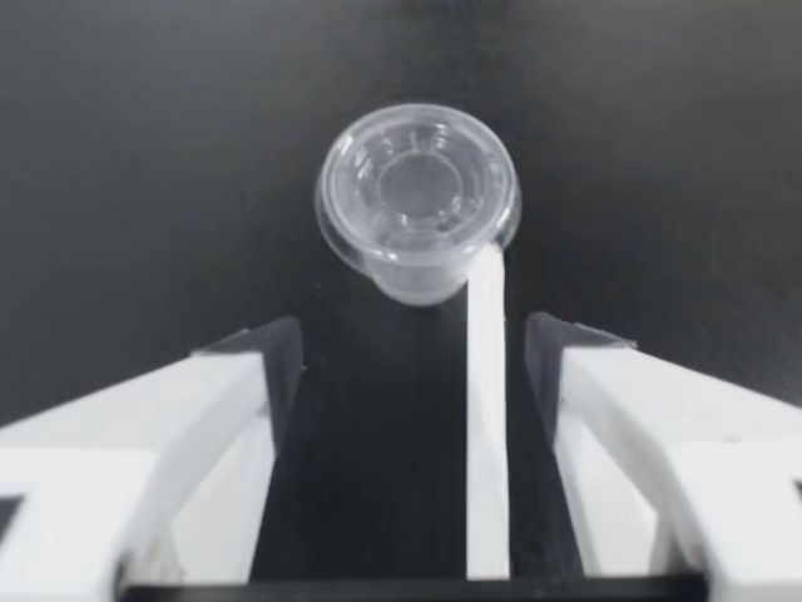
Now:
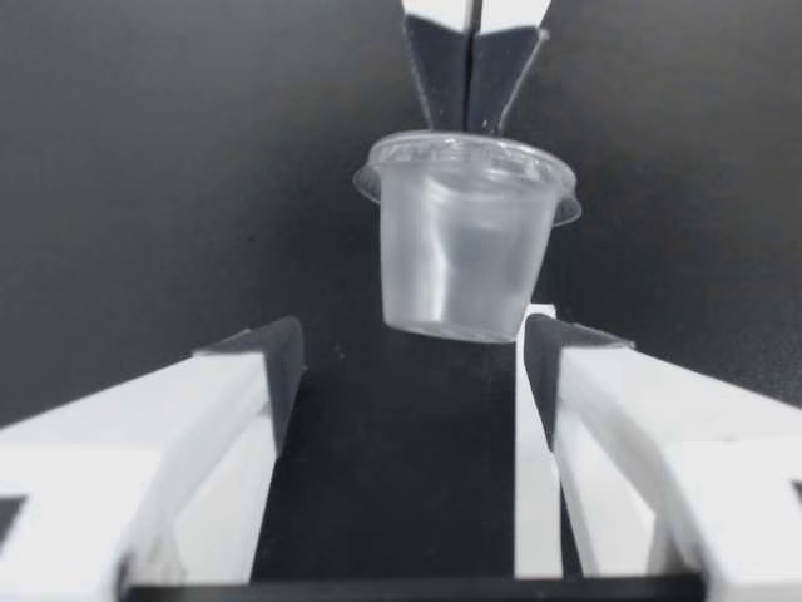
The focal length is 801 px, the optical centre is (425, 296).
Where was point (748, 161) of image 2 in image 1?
[660, 118]
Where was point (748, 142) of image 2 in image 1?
[661, 103]
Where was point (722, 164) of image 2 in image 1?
[638, 122]
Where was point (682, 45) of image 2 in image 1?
[607, 25]
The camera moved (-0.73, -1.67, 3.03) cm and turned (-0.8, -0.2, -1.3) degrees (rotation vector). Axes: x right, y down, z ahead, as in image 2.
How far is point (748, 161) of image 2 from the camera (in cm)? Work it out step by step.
Same point in image 1: (660, 118)
Lens distortion: small
With the camera's turn undone = (660, 118) rotated by (0.8, 0.2, 1.3) degrees = (668, 111)
Shift in x = 668 − 748 = -80 px
Pixels from centre = 668 − 425 = 243 px
Depth = (focal length × move right − pixels from centre × move ahead) ÷ shift = (801 × (-0.73) − 243 × 3.03) ÷ (-80) = (-584.73 − 736.29) ÷ (-80) = -1321.02 ÷ (-80) = 16.5 cm
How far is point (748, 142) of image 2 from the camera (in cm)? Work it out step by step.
Same point in image 1: (661, 103)
Lens distortion: small
With the camera's turn undone = (661, 103) rotated by (0.8, 0.2, 1.3) degrees = (669, 96)
Shift in x = 669 − 748 = -79 px
Pixels from centre = 669 − 425 = 244 px
Depth = (focal length × move right − pixels from centre × move ahead) ÷ shift = (801 × (-0.73) − 244 × 3.03) ÷ (-79) = (-584.73 − 739.32) ÷ (-79) = -1324.05 ÷ (-79) = 16.8 cm
